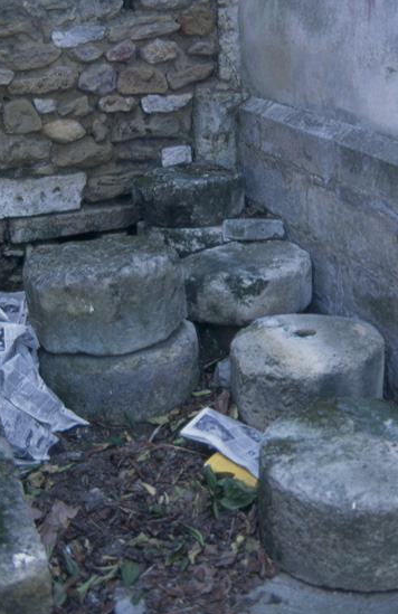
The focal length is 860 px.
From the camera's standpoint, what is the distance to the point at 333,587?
298cm

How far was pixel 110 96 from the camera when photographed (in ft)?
16.6

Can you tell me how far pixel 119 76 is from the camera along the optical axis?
199 inches

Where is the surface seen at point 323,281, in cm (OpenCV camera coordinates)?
(67, -14, 461)

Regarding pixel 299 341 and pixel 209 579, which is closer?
pixel 209 579

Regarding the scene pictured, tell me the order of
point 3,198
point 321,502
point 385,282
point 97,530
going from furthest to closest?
1. point 3,198
2. point 385,282
3. point 97,530
4. point 321,502

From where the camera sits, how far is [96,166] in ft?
17.2

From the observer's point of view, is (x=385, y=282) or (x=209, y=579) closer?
(x=209, y=579)

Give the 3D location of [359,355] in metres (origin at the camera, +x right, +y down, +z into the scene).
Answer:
(0.70, 0.21, 3.72)

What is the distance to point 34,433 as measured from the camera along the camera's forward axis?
3.78m

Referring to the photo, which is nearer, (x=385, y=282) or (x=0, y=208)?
(x=385, y=282)

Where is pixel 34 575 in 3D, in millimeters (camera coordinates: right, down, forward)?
(-463, 753, 2472)

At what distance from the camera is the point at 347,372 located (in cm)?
364

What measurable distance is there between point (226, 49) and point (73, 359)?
2.37 metres

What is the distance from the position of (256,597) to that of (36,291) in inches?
64.9

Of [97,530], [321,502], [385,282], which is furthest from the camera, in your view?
[385,282]

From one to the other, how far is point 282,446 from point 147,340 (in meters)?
1.05

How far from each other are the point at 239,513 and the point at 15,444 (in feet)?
3.36

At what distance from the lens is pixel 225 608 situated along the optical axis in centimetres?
296

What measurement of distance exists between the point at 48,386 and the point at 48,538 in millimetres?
886

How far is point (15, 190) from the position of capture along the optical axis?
5.03 m

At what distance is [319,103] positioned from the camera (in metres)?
4.50

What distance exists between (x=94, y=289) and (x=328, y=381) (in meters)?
1.08
